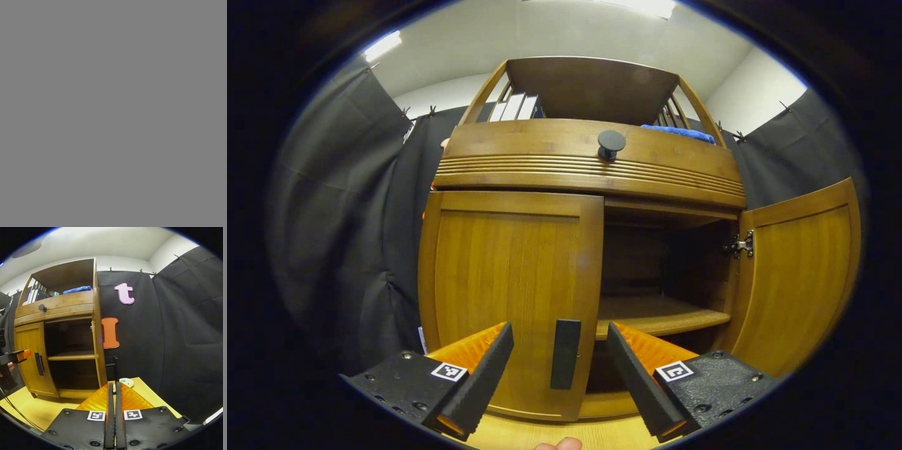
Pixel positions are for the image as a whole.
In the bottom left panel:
What distance separates the small pale toy at (126, 381) from the camera (centimetres)? Leave out the unit.
75.7
How far into the scene is the spot at pixel (173, 313), counting from the camera (centimetres)? Leave out the unit.
78.7
Is distance camera to the spot at pixel (157, 320) smaller than 140 centimetres?
Yes.
Say whether the spot at pixel (87, 339) is located less than 50 centimetres from the camera that shot this.
No.
which is deeper the spot at pixel (82, 383) or the spot at pixel (76, 334)
spot at pixel (76, 334)
Please tell me the depth of the spot at pixel (70, 305) as seen from the camera. In centimetres, please. Leave out the unit.
45.9
